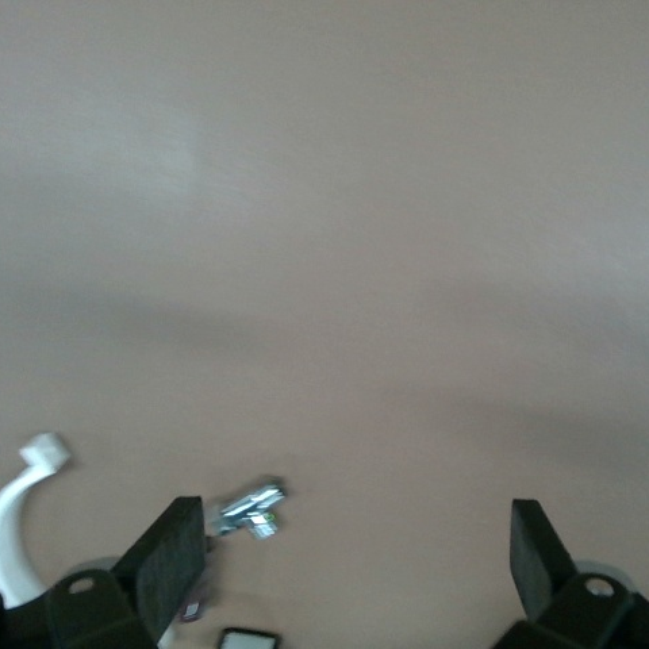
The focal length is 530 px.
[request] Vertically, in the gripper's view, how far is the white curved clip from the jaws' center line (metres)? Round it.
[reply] 0.15 metres down.
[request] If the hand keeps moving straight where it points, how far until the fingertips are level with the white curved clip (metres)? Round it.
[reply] About 0.24 metres.
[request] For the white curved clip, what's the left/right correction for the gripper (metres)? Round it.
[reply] 0.29 metres left.
